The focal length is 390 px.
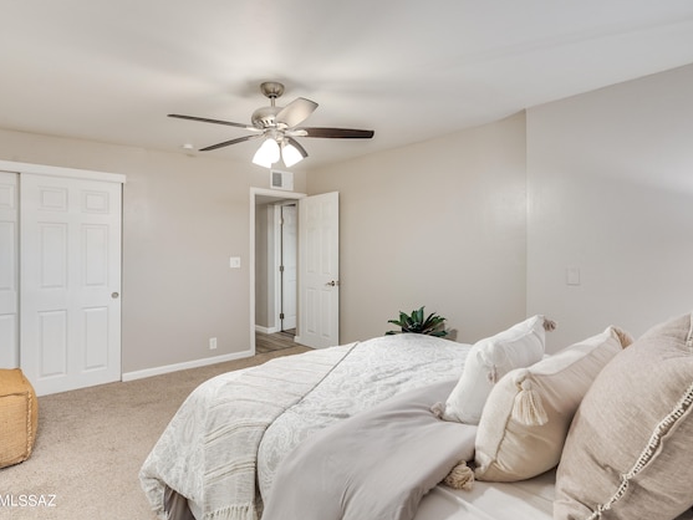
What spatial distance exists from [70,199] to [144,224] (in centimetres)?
68

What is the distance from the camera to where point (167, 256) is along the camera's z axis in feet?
14.0

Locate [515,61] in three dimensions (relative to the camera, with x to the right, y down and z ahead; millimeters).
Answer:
(990, -1161, 2281)

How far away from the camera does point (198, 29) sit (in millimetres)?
1937

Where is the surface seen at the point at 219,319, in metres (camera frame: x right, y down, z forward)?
(-1.51, 0.70, 4.63)

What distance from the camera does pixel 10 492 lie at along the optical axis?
2.13m

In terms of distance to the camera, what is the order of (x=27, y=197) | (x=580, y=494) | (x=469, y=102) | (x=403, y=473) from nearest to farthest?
(x=580, y=494) → (x=403, y=473) → (x=469, y=102) → (x=27, y=197)

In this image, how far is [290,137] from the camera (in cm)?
273

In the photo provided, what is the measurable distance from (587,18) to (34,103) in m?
3.59

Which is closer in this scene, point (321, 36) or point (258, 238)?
point (321, 36)

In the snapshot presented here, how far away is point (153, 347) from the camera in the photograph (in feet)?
13.7

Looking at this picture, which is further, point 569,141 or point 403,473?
point 569,141

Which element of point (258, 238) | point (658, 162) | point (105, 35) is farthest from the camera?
point (258, 238)

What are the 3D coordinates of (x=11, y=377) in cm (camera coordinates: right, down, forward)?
(-232, 82, 270)

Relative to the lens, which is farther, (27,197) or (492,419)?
(27,197)

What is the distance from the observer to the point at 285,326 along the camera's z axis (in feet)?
21.3

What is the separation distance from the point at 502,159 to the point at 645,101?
102 centimetres

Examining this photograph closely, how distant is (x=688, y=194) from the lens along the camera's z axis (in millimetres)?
2305

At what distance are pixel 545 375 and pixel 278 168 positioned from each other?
442cm

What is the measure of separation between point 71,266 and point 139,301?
70 cm

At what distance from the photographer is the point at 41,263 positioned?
141 inches

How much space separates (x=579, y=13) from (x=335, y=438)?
213cm

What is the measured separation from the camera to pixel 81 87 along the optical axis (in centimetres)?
259
